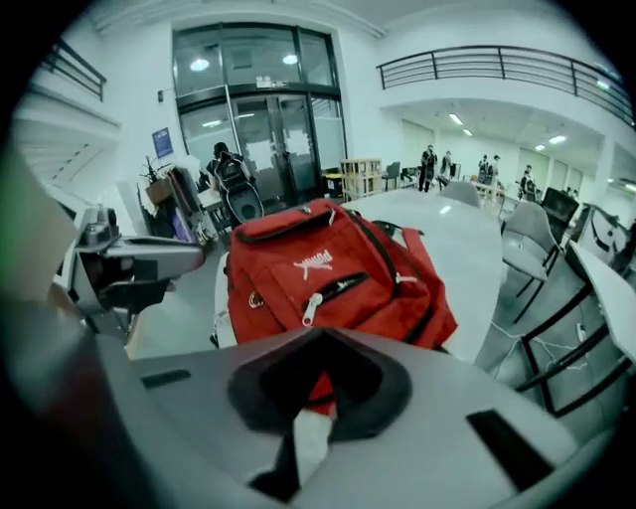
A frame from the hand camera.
distance the spot at pixel (x=444, y=348) to the bag seen at (x=328, y=267) (feet)	0.7
point-to-point distance the spot at pixel (x=413, y=168)–the spot at pixel (x=210, y=254) (feet)	20.2
the bag seen at (x=328, y=267) depth value (feet)	0.8
lens-to-spot at pixel (x=223, y=147) distance (feet)	3.9
the spot at pixel (x=210, y=254) depth value (feet)	6.8
